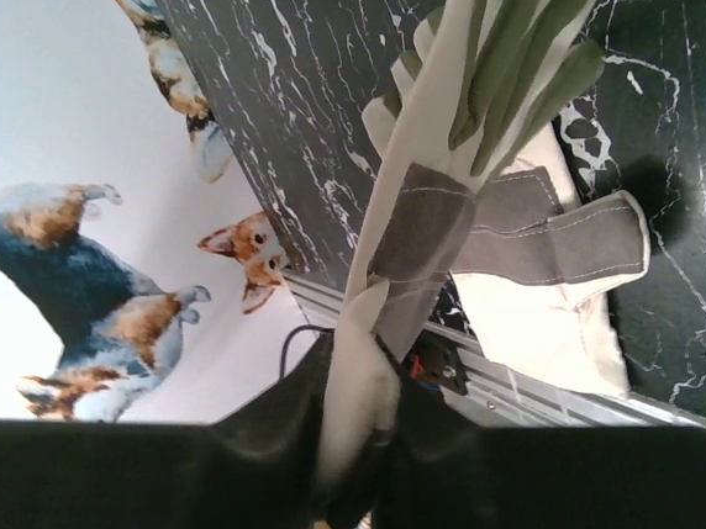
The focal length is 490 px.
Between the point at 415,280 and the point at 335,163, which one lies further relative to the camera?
the point at 335,163

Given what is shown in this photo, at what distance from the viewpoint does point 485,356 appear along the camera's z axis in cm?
44.0

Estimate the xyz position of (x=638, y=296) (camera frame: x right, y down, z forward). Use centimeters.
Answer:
(16.1, 1.8, 26.7)

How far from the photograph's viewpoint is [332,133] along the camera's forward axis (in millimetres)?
442

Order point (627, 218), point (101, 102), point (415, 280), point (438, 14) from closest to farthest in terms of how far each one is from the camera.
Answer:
1. point (415, 280)
2. point (627, 218)
3. point (438, 14)
4. point (101, 102)

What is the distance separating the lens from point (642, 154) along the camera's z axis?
224 mm

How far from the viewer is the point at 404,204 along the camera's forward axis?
116mm

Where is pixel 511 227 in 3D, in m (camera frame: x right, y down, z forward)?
(0.100, -0.023, 0.303)

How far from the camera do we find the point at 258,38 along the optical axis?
45.5 cm

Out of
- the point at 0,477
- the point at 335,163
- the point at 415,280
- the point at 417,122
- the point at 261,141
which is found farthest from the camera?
the point at 261,141

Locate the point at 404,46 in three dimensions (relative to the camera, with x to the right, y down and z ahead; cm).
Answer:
(3.3, -13.9, 31.0)

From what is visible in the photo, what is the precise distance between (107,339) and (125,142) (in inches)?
11.00

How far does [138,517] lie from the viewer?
29 mm

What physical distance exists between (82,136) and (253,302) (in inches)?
13.44

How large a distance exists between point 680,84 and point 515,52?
119 mm

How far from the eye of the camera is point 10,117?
60.5 centimetres

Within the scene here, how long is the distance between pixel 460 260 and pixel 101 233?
52.4cm

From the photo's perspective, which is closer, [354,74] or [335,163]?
[354,74]

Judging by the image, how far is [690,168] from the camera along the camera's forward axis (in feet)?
0.69

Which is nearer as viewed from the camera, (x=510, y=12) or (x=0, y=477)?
(x=0, y=477)

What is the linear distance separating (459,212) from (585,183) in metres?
0.16

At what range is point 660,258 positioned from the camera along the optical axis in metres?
0.24

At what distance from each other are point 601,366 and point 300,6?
1.114ft
